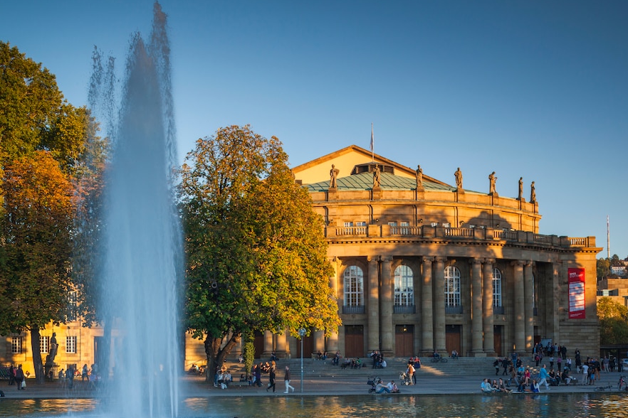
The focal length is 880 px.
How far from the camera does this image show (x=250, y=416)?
37.0 metres

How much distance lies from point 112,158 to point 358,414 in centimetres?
1513

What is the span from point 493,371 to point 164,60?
146 ft

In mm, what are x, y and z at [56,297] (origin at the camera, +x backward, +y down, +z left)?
(-57421, 5794, 16815)

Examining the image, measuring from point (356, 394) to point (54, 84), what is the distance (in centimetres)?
3353

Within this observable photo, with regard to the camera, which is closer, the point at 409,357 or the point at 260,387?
the point at 260,387

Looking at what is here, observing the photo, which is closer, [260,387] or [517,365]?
[260,387]

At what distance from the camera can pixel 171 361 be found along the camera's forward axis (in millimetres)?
35469

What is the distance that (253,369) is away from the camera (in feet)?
198

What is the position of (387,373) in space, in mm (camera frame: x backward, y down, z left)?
(-68472, 12910, -5772)

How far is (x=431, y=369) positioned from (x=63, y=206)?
3158 centimetres

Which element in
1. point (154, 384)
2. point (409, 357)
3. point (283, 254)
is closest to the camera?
point (154, 384)

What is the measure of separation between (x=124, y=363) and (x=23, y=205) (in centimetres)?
2689

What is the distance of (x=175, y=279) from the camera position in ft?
121

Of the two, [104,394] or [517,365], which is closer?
[104,394]

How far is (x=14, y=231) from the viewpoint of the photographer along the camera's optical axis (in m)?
58.6

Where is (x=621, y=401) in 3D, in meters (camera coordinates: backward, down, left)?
(-44.56, 9.85, -15.75)

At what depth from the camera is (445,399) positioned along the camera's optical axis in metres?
46.6

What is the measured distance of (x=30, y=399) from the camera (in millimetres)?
48028

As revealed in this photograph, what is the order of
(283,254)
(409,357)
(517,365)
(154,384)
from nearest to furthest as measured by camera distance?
1. (154,384)
2. (283,254)
3. (517,365)
4. (409,357)

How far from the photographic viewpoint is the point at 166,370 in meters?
35.6

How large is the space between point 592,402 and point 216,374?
23103 mm

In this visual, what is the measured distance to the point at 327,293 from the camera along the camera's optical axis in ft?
194
